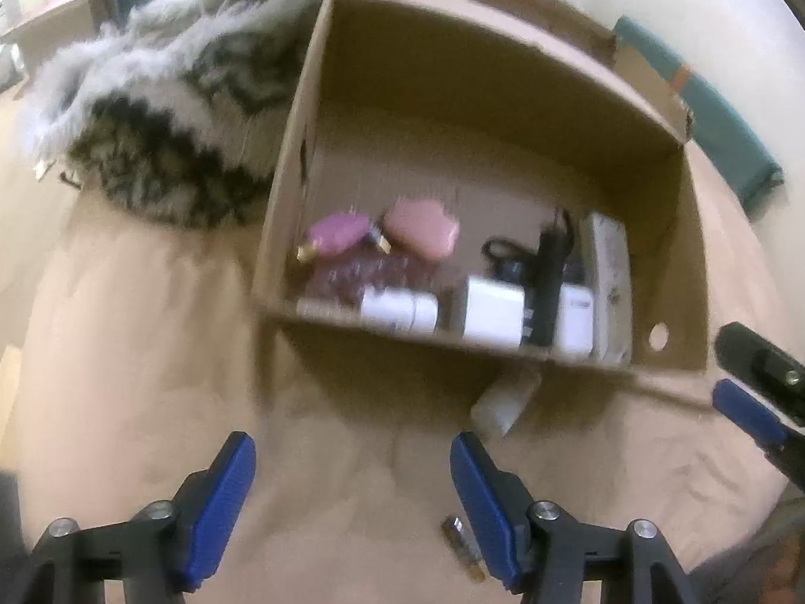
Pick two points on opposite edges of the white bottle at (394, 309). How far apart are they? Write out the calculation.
Real span ≈ 4.7 cm
Endpoints: (359, 308), (437, 312)
Span in pixels = √((437 − 359)² + (312 − 308)²) = 78 px
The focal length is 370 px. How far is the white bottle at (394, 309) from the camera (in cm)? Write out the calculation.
Depth = focal length × real span ÷ span in pixels = 370 × 4.7 ÷ 78 = 22.3 cm
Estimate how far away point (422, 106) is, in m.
0.231
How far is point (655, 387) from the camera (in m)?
0.242
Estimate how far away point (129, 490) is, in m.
0.164
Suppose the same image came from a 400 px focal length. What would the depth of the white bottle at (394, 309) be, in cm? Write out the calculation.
Depth = focal length × real span ÷ span in pixels = 400 × 4.7 ÷ 78 = 24.1 cm
